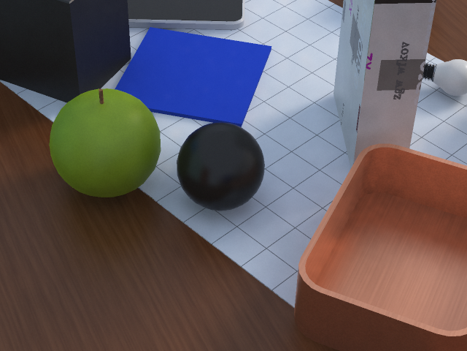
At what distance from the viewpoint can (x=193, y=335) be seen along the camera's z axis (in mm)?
560

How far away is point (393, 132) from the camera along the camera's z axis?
64.0cm

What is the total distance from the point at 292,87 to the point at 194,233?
170 mm

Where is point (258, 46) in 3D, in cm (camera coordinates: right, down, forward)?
(2.0, -10.2, 76.8)

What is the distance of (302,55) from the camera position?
0.765 m

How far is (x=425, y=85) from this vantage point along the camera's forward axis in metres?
0.739

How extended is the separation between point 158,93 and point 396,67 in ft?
0.643

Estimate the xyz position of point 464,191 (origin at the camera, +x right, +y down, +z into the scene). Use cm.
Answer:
(14.7, 1.0, 61.6)

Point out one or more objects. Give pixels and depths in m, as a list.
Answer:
- ball (220, 166): 0.596 m
- bulb (449, 76): 0.714 m

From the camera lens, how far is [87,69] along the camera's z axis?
27.61 inches

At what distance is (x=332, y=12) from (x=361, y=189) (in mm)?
229

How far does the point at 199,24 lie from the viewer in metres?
0.785

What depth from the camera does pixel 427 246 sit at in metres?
0.610

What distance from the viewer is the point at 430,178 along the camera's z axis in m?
0.621

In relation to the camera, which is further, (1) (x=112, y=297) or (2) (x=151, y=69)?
(2) (x=151, y=69)

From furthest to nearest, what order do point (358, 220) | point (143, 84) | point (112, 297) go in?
point (143, 84)
point (358, 220)
point (112, 297)

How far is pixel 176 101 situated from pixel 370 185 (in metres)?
0.164
